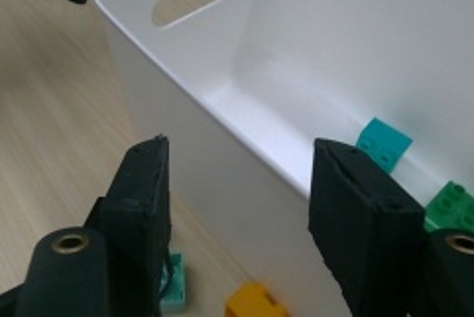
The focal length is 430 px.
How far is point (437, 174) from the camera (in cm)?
31.7
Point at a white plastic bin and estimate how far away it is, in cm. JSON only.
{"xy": [339, 26], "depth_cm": 32.9}
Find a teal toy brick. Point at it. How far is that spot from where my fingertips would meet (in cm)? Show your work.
Where the fingertips would meet: pixel (237, 168), depth ≈ 11.2 cm
Teal toy brick: pixel (382, 142), depth ≈ 29.9 cm
Ahead = object depth - fingertip depth = 29.9 - 11.2 = 18.7 cm
Right of the fingertips ≈ 11.7 cm
Down from the fingertips ≈ -0.7 cm
Distance = √(ahead² + right² + down²) = √(18.7² + 11.7² + (-0.7)²) = 22.1 cm
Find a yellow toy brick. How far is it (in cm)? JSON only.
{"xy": [256, 316], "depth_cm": 23.8}
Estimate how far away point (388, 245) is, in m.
0.07
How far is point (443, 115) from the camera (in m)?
0.30
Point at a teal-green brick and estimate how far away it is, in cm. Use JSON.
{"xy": [176, 284], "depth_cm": 26.4}
